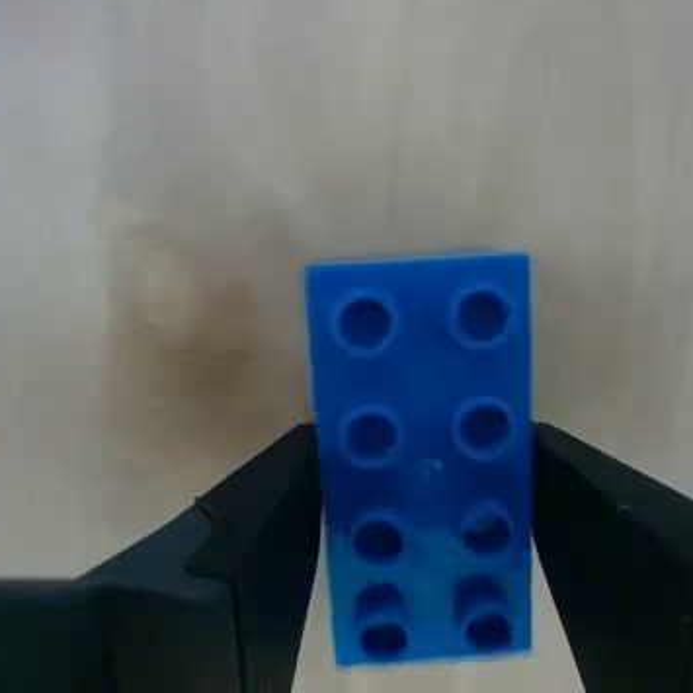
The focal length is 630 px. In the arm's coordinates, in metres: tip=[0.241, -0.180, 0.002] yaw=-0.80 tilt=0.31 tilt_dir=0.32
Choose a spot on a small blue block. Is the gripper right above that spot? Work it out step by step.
Small blue block: pixel (418, 321)
Spot straight below the gripper: (415, 458)
Gap right in the picture ≈ -0.004 m
Gap up in the picture ≈ 0.025 m
Picture right, in the arm's axes = (cos(yaw), sin(yaw)) = (cos(-0.80), sin(-0.80)) = (0.697, -0.717)
Picture up, in the arm's axes = (-sin(yaw), cos(yaw)) = (0.717, 0.697)
Move = gap right × picture right + gap up × picture up = -0.004 × (0.697, -0.717) + 0.025 × (0.717, 0.697) = (0.015, 0.020) m
New position = tip + move = (0.241, -0.180) + (0.015, 0.020) = (0.256, -0.160) m
Distance to move = √(0.015² + 0.020²) = 0.025 m
Lined up (within 0.02 m)? 0.025 ≥ 0.02, so no
